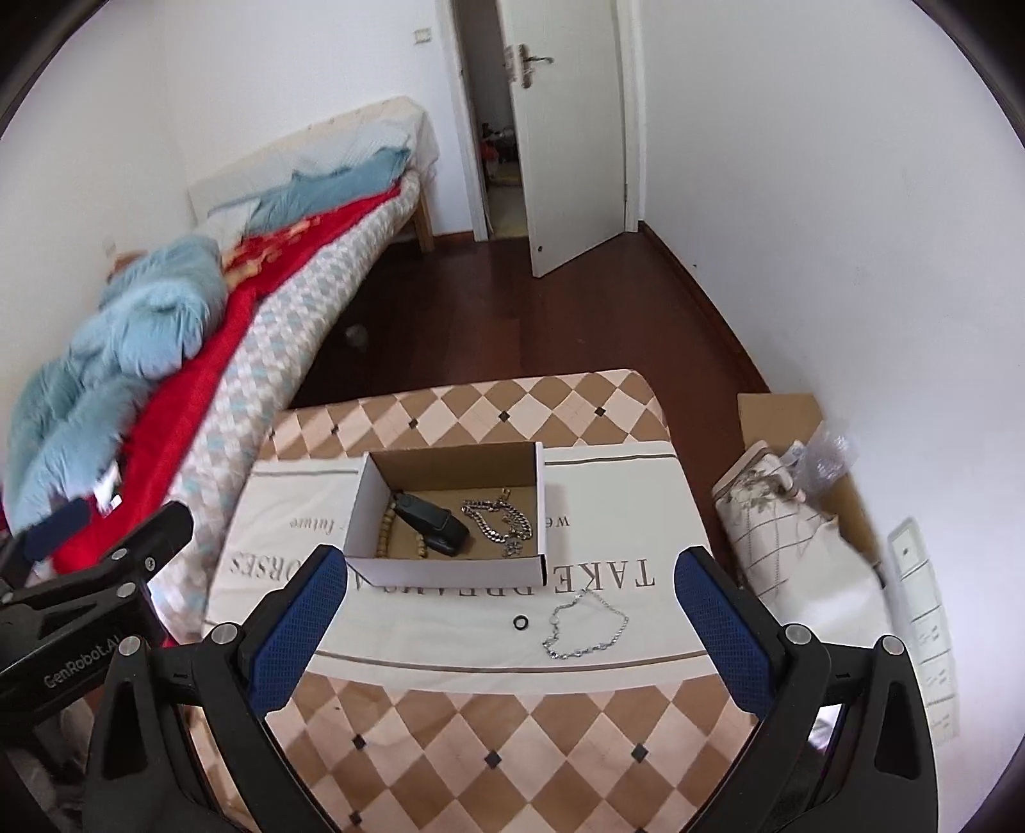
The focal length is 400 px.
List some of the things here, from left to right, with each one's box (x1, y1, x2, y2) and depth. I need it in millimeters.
1. bed: [149, 97, 438, 642]; 731 mm
2. blue blanket: [245, 147, 410, 236]; 1482 mm
3. open cardboard box: [343, 442, 547, 589]; 421 mm
4. silver chain necklace: [461, 488, 533, 557]; 395 mm
5. white fabric bag: [714, 443, 892, 647]; 548 mm
6. open cardboard box: [738, 393, 880, 565]; 715 mm
7. clear plastic bag: [794, 420, 858, 503]; 627 mm

